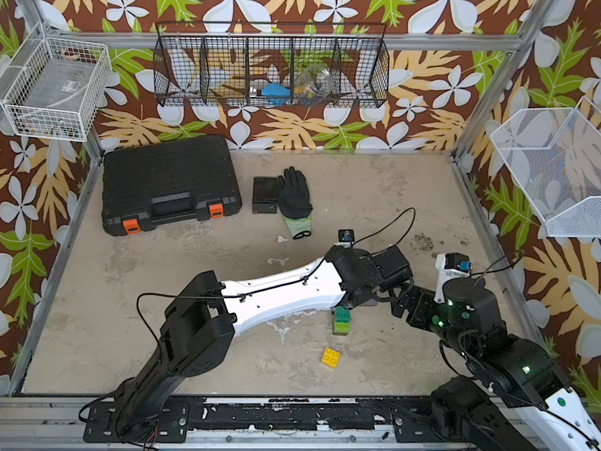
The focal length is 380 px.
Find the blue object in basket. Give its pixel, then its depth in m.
(278, 95), 0.954 m
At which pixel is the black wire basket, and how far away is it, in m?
(204, 65), 0.985 m
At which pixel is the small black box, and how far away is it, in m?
(266, 192), 1.093 m
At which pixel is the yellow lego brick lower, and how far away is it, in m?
(332, 358), 0.819 m
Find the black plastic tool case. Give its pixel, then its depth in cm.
(174, 180), 108.5 cm
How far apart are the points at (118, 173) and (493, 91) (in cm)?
108.8
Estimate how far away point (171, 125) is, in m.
1.191
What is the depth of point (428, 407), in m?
0.761
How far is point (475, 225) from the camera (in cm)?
108.3
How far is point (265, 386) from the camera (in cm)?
80.5
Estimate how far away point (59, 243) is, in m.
1.051
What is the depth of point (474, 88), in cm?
108.0
